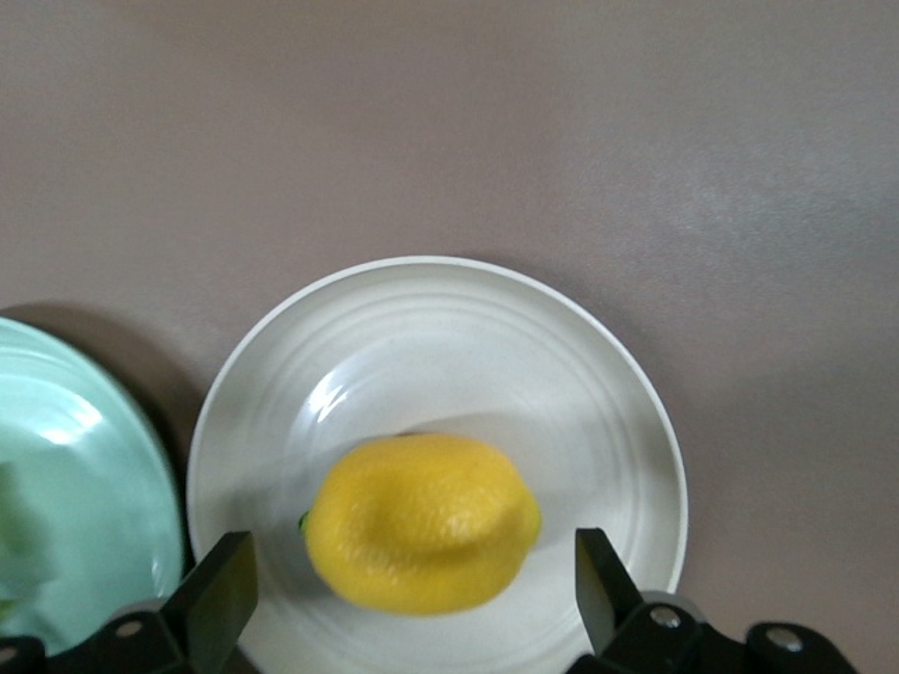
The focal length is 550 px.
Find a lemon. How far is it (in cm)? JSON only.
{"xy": [422, 523], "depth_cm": 17.2}
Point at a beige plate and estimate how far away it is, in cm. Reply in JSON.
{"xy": [562, 353], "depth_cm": 21.1}
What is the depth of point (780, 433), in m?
0.22
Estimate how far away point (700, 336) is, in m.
0.22
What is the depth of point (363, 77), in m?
0.23
